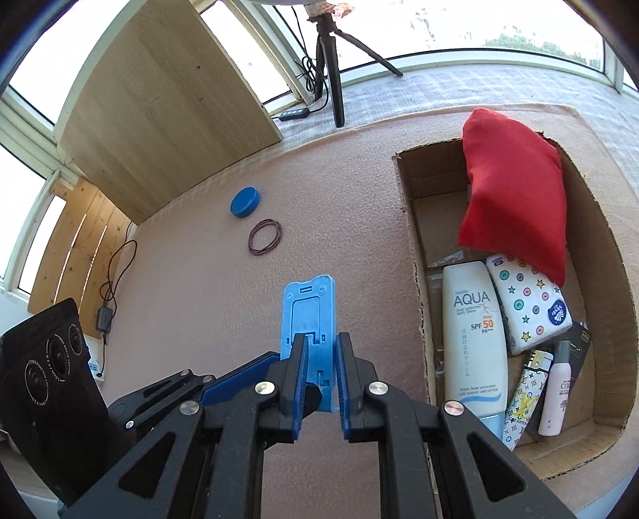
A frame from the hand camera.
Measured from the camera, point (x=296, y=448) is 19.2cm away.
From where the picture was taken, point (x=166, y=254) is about 42.4cm away.
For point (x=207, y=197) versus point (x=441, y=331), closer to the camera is point (x=441, y=331).
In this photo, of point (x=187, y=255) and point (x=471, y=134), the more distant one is point (x=187, y=255).
